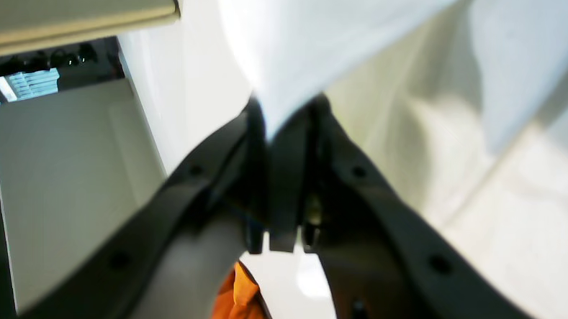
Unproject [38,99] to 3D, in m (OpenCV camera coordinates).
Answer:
(-0.653, -0.161, 1.035)

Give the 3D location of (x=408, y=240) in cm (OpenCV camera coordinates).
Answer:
(2.2, 1.4, 6.9)

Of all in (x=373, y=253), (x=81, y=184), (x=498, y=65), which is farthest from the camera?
(x=81, y=184)

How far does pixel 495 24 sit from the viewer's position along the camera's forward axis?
0.111 meters

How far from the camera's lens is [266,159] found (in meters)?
0.100

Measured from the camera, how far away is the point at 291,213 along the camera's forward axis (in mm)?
102

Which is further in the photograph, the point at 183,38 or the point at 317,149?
the point at 183,38

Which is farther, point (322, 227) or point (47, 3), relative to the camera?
point (47, 3)

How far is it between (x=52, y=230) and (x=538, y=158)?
1.028 m

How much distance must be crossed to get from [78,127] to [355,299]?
1100 mm

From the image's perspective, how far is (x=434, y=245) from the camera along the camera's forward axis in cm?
6.9

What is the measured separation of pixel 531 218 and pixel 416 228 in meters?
0.074

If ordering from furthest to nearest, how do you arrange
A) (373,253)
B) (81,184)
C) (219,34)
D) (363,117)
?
(81,184)
(219,34)
(363,117)
(373,253)

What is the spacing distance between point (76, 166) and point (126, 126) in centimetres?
15.7

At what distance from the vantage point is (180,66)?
0.447 meters

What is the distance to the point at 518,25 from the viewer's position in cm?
10.6

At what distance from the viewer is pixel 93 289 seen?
59 mm

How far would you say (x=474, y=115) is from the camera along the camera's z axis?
0.130 m

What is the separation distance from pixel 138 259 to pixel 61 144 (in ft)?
3.560

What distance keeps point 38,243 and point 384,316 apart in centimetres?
102.9

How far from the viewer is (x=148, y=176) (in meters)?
1.015

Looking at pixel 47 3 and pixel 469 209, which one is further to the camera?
pixel 47 3

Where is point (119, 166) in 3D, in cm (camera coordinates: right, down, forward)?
(-42.0, 1.6, 101.0)
